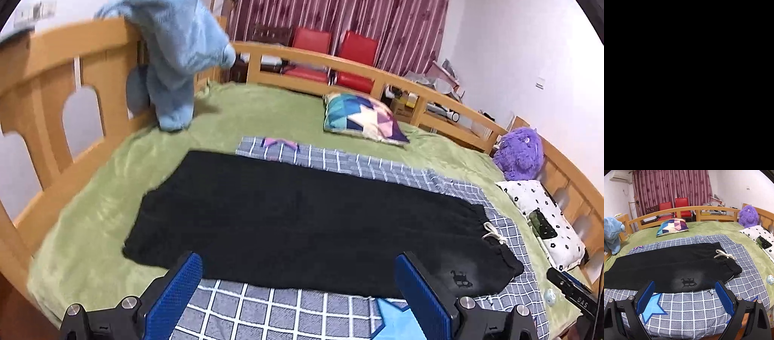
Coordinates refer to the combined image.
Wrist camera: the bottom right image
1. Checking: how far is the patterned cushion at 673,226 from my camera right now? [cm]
About 84.7 cm.
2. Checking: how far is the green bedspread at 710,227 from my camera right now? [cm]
About 92.6 cm.
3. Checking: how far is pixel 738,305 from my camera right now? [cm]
About 5.9 cm.
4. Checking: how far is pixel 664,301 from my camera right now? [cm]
About 28.0 cm.
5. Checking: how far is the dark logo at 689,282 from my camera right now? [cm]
About 34.8 cm.
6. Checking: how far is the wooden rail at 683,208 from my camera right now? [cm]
About 99.3 cm.
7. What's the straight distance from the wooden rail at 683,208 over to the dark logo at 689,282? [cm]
About 100.7 cm.
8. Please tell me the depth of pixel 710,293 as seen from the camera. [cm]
About 29.9 cm.
